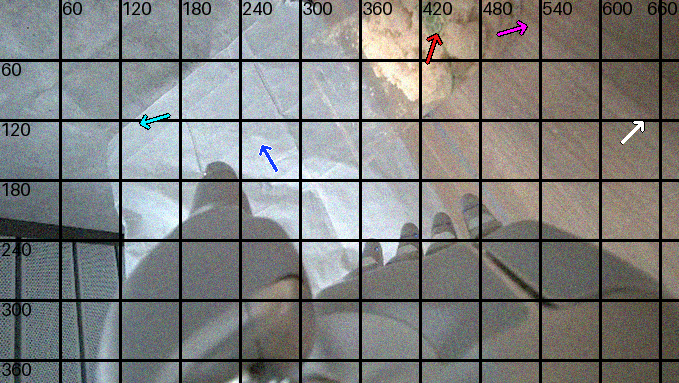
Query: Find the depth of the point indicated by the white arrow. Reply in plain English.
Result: 12.2 centimeters, roughly.
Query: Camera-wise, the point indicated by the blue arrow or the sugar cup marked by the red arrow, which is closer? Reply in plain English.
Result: That's the sugar cup marked by the red arrow.
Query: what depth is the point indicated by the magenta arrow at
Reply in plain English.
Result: Roughly 15.6 centimeters.
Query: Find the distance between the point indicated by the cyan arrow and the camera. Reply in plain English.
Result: It's about 102.2 centimeters away.
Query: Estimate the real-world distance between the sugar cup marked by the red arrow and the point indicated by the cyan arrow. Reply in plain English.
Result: I'd say 120.2 centimeters.
